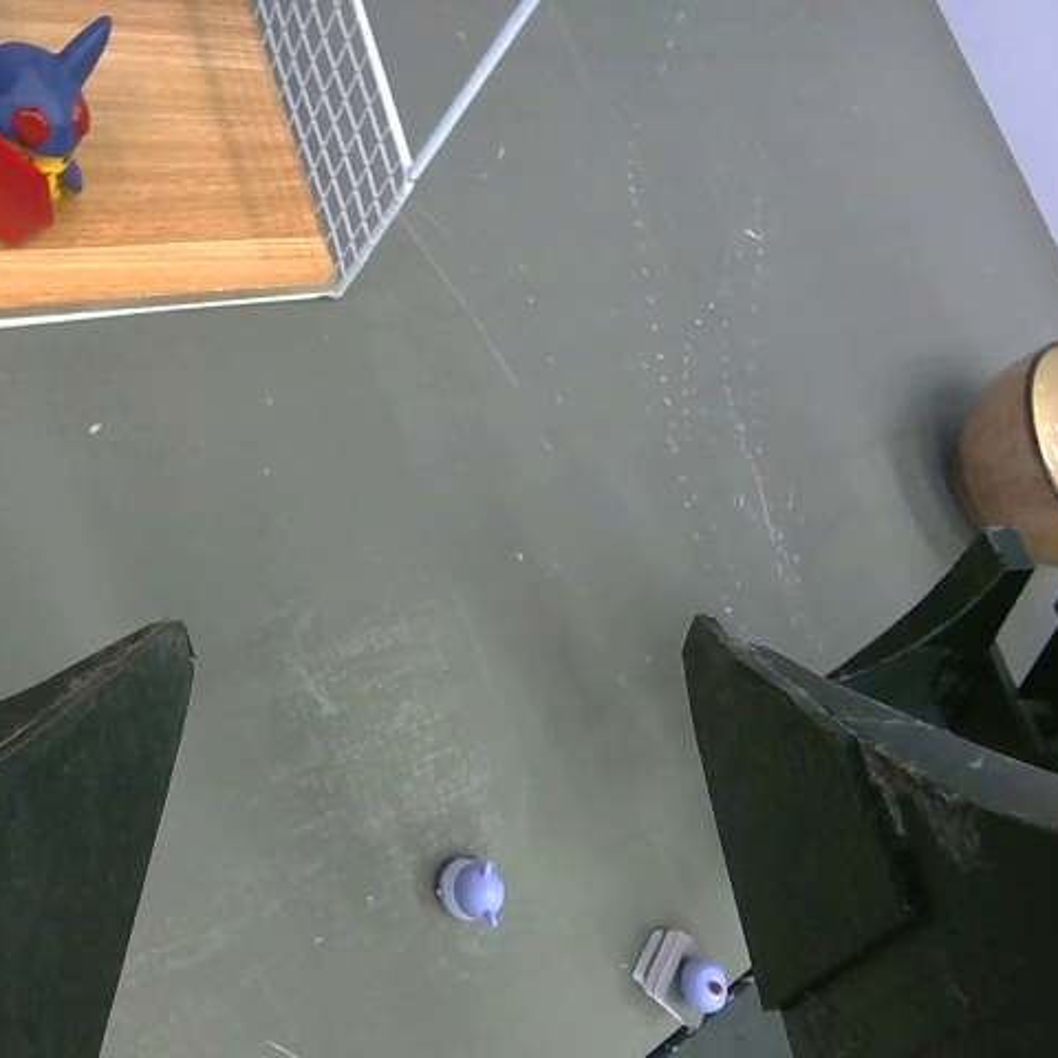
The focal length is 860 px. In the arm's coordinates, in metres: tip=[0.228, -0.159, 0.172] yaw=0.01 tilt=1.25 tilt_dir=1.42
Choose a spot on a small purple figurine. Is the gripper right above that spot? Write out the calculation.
Small purple figurine: at (468, 882)
Going straight down, the gripper lands at: (230, 734)
Gap right in the picture ≈ 0.080 m
Gap up in the picture ≈ -0.047 m
Picture right, in the arm's axes = (cos(yaw), sin(yaw)) = (cos(0.01), sin(0.01)) = (1.000, 0.010)
Picture up, in the arm's axes = (-sin(yaw), cos(yaw)) = (-0.010, 1.000)
Move = gap right * picture right + gap up * picture up = 0.080 * (1.000, 0.010) + (-0.047) * (-0.010, 1.000) = (0.080, -0.046) m
Target = tip + move = (0.228, -0.159) + (0.080, -0.046) = (0.308, -0.205) m
Distance to move = sqrt(0.080^2 + (-0.046)^2) = 0.092 m
Lined up (within 0.02 m)? 0.092 >= 0.02, so no
